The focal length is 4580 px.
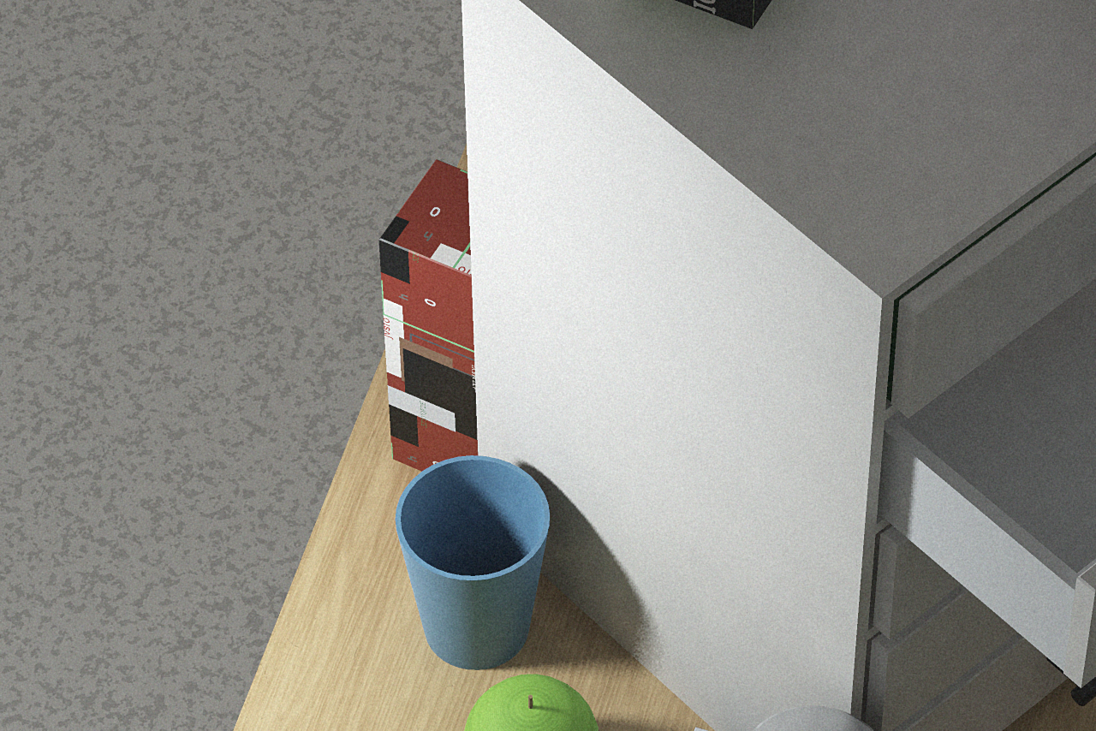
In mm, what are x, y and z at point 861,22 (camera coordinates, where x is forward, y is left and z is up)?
(2254, -155, 169)

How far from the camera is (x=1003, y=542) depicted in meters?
2.217

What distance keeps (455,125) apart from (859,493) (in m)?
1.749

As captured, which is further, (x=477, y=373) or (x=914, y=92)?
(x=477, y=373)

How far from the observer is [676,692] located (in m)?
2.583

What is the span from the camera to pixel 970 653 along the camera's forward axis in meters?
2.455

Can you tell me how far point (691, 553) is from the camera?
2465 mm

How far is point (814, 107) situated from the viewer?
2.220m

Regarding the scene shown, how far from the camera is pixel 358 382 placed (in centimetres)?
381.1

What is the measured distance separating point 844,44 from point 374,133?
69.32 inches

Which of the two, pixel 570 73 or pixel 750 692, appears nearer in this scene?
pixel 570 73

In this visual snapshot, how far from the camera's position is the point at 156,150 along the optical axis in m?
3.971

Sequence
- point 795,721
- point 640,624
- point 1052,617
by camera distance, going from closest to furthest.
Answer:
point 1052,617, point 795,721, point 640,624

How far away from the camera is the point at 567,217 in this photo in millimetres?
2357

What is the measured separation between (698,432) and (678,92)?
8.88 inches

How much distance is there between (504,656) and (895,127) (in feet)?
1.673

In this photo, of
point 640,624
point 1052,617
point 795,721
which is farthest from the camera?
point 640,624

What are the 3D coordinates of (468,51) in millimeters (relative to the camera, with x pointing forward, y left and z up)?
(2340, 40, 160)

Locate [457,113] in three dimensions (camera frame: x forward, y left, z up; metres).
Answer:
(3.993, 0.079, 0.220)

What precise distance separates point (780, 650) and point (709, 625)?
2.54 inches

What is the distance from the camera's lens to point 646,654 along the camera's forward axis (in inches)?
101.79

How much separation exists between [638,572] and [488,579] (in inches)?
3.41
